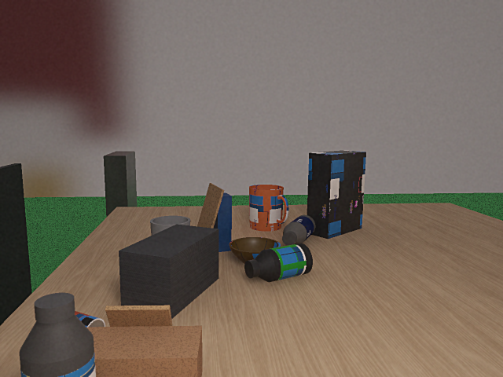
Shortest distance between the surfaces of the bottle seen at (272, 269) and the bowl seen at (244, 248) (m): 0.01
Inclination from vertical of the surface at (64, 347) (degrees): 31
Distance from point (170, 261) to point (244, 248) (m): 0.28
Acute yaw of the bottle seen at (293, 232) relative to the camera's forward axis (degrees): 23
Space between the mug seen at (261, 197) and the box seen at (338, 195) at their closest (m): 0.05
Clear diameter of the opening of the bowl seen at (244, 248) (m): 0.09
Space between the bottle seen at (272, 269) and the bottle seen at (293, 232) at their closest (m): 0.10
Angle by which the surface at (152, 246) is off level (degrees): 0
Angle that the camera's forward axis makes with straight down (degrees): 80
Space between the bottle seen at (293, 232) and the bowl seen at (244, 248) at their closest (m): 0.06
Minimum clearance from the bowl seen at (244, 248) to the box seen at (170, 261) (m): 0.05
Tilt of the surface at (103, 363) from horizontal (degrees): 87
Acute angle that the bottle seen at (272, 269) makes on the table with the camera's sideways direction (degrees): 31
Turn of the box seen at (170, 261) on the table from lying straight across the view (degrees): 70
